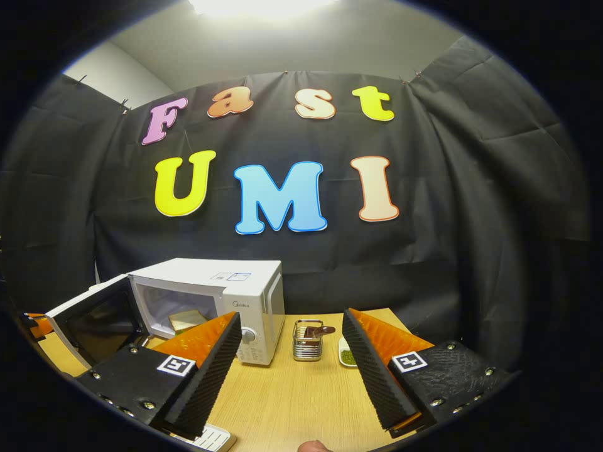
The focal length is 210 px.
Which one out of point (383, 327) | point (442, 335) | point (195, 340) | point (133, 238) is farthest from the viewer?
point (133, 238)

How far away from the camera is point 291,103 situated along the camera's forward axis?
0.782 m

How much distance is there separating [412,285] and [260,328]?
0.621 meters

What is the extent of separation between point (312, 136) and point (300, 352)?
856mm

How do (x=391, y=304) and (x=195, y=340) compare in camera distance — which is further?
(x=391, y=304)

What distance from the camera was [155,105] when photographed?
30.28 inches

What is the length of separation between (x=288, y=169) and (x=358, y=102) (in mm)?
550

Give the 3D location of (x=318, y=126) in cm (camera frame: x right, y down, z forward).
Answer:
(7.7, -48.8, 77.3)

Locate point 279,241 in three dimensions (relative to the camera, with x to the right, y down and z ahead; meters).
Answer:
(-0.080, 0.065, 0.739)

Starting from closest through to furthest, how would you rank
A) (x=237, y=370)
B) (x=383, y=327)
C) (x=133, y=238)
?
(x=383, y=327) → (x=237, y=370) → (x=133, y=238)

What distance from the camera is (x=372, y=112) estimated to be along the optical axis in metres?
0.776

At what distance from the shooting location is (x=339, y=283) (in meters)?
0.715

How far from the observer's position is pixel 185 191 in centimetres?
74.3

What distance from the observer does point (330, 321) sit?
60.9 cm

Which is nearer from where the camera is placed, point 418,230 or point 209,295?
point 209,295

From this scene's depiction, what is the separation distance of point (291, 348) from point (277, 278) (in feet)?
0.747

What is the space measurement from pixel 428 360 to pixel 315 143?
33.15 inches

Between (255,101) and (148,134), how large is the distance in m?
0.619

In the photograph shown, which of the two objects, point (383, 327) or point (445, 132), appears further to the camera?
point (445, 132)

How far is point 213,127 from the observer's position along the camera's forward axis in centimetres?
76.5

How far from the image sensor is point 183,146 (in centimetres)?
75.5

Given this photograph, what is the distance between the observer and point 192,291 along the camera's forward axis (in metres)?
0.371

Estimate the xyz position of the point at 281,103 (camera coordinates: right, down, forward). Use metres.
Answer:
(-0.086, -0.651, 0.781)
